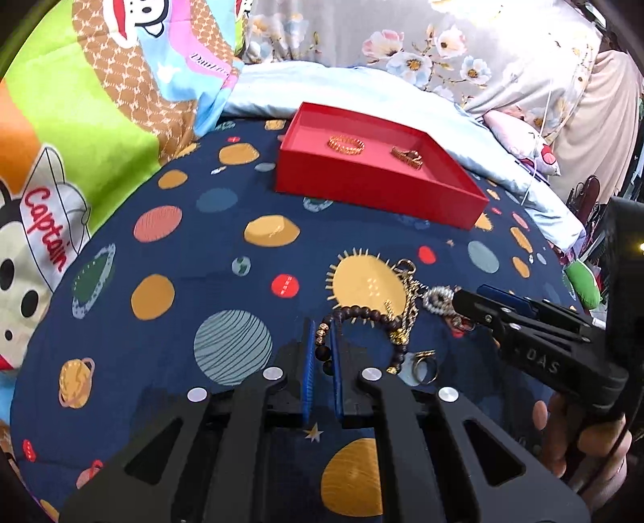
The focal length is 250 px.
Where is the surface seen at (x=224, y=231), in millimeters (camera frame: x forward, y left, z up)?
(195, 81, 25)

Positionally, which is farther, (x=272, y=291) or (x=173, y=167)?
(x=173, y=167)

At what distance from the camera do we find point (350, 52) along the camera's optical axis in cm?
83.9

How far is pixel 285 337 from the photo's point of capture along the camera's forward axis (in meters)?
0.15

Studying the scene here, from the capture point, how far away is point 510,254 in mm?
267

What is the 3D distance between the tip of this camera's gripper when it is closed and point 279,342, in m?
0.03

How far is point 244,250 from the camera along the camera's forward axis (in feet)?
0.61

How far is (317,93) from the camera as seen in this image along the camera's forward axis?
48.4cm

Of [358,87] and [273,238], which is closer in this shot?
[273,238]

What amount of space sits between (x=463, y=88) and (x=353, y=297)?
131.5cm

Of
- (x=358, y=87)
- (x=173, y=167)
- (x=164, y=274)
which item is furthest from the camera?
(x=358, y=87)

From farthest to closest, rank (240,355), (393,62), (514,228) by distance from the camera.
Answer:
(393,62) > (514,228) > (240,355)

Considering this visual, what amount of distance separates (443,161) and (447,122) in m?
0.56

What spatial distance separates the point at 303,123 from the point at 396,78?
89.2 centimetres

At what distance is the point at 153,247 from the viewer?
168 millimetres

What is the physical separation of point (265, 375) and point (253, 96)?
0.49 metres

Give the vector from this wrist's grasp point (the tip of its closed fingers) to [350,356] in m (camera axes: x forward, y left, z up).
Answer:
(-0.039, -0.011, -0.002)

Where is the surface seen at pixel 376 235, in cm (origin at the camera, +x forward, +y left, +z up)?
(22.7, -5.0, 2.4)

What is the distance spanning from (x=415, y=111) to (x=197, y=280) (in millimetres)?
775

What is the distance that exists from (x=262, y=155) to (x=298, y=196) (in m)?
0.11

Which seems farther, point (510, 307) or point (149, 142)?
point (149, 142)

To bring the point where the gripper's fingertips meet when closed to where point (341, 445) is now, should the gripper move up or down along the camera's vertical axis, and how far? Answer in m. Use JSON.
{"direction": "down", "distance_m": 0.066}

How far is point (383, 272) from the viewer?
0.20 m

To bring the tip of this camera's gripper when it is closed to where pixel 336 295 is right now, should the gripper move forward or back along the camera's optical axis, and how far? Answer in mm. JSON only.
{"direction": "forward", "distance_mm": 45}

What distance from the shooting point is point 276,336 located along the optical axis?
0.15 m

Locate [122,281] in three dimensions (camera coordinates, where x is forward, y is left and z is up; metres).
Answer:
(0.140, 0.149, -0.015)

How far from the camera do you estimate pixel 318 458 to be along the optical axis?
101 millimetres
